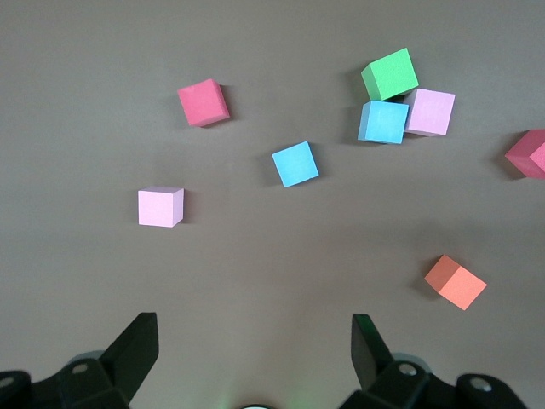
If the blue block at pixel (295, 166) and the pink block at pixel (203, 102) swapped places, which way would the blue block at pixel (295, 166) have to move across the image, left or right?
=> left
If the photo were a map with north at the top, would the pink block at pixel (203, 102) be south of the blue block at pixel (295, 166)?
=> no
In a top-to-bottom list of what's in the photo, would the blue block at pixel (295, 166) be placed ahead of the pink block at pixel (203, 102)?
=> no
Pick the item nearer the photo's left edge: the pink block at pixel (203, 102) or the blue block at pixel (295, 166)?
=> the pink block
